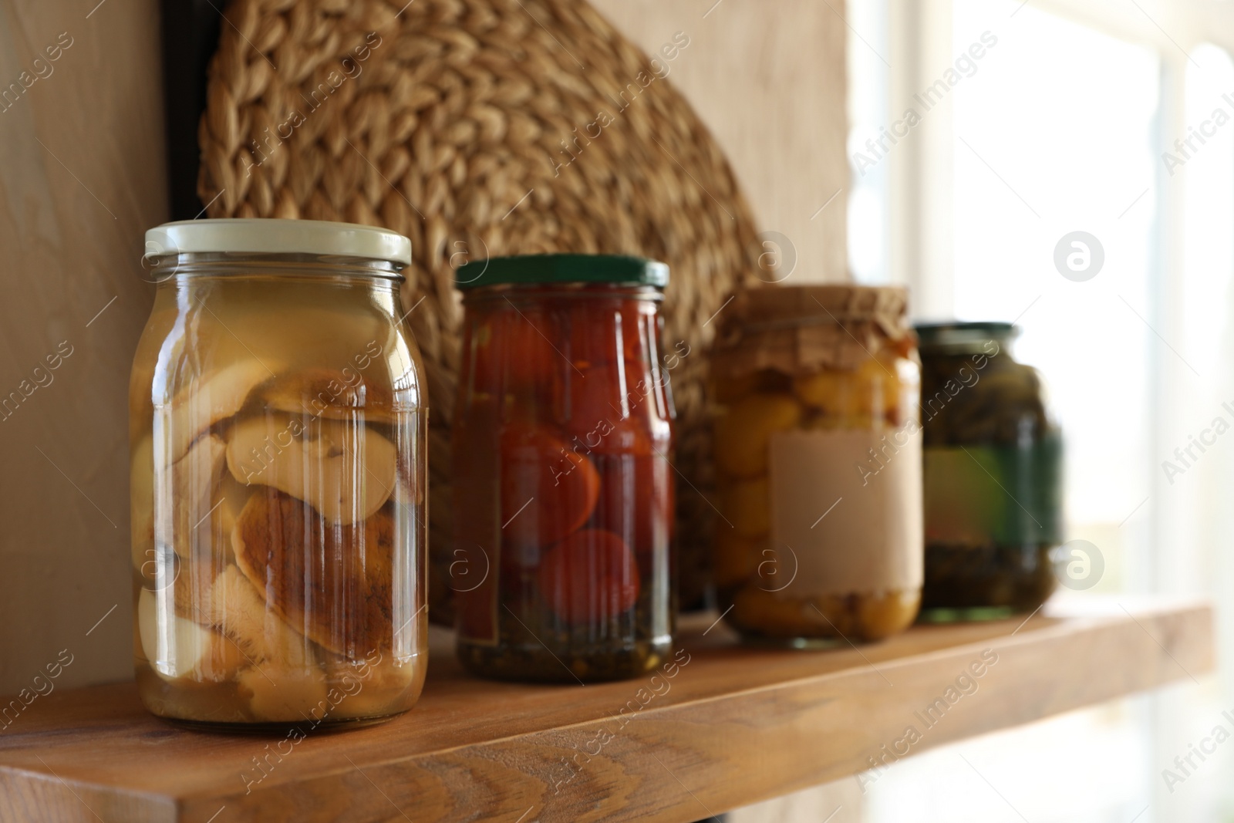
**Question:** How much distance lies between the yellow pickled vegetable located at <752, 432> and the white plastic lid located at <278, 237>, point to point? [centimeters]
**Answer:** Straight-line distance, the yellow pickled vegetable located at <752, 432> to the white plastic lid located at <278, 237>: 23.9 centimeters.

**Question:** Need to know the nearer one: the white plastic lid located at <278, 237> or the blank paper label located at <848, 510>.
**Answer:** Of the white plastic lid located at <278, 237> and the blank paper label located at <848, 510>, nearest the camera position is the white plastic lid.

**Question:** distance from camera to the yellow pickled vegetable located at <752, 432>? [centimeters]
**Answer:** The depth of the yellow pickled vegetable located at <752, 432> is 70.1 centimeters.

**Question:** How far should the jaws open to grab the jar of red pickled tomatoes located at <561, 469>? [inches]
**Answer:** The span of the jar of red pickled tomatoes located at <561, 469> from edge to edge is 3.0 inches.

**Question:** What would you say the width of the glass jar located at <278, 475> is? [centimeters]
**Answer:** The glass jar located at <278, 475> measures 8.8 centimeters across.

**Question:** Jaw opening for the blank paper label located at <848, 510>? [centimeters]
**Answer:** The blank paper label located at <848, 510> has a width of 6.3 centimeters.

